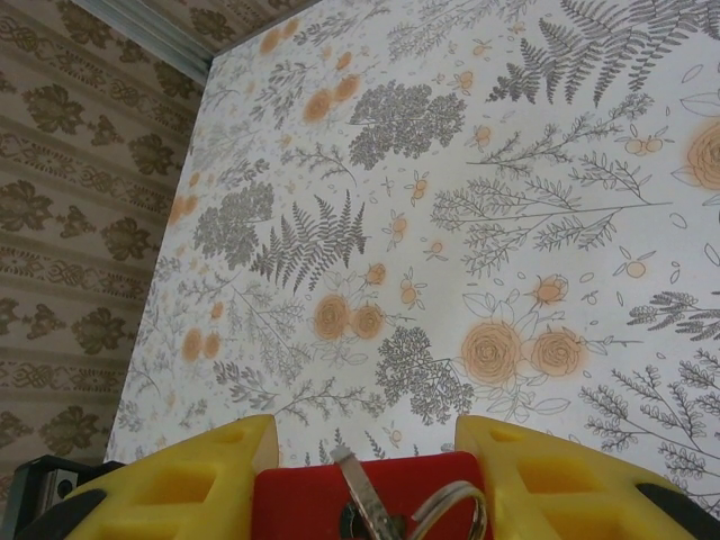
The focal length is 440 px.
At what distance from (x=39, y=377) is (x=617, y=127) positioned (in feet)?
2.32

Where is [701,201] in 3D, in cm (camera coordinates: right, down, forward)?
(18.4, -3.7, 23.6)

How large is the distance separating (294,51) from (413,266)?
35.4 cm

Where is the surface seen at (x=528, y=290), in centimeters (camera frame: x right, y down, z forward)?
(10.6, 1.4, 28.2)

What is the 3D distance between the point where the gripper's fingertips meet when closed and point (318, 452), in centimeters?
28.4

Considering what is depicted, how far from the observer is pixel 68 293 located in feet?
1.99

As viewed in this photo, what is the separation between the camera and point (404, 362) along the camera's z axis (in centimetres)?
32.5

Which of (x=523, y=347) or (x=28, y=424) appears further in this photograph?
(x=28, y=424)

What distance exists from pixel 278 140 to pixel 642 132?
368 millimetres

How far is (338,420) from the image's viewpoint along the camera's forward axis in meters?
0.35

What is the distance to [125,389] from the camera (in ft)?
1.90

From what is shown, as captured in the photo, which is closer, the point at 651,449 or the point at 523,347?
the point at 651,449

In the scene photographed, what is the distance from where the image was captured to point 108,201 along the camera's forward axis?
64.7 centimetres

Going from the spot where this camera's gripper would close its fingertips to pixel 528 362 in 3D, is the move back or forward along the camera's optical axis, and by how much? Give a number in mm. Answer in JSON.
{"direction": "forward", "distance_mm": 177}

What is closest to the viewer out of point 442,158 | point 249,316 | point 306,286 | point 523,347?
point 523,347

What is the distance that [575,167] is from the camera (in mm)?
284

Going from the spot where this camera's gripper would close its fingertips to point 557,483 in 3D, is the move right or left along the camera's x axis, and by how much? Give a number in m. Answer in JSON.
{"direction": "right", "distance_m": 0.031}

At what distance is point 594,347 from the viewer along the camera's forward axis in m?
0.25

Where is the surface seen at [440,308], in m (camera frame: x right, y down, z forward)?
(0.056, 0.028, 0.318)

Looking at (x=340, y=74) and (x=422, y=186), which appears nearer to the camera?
(x=422, y=186)

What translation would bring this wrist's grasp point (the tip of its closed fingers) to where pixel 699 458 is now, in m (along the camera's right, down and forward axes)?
(0.160, 0.055, 0.116)

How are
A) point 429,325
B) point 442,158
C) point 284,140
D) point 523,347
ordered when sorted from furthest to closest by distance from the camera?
1. point 284,140
2. point 442,158
3. point 429,325
4. point 523,347

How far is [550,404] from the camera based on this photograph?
25.6 cm

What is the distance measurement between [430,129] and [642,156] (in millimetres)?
163

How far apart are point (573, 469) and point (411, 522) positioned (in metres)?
0.03

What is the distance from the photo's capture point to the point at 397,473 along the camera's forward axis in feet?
0.26

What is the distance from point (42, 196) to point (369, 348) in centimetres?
52.1
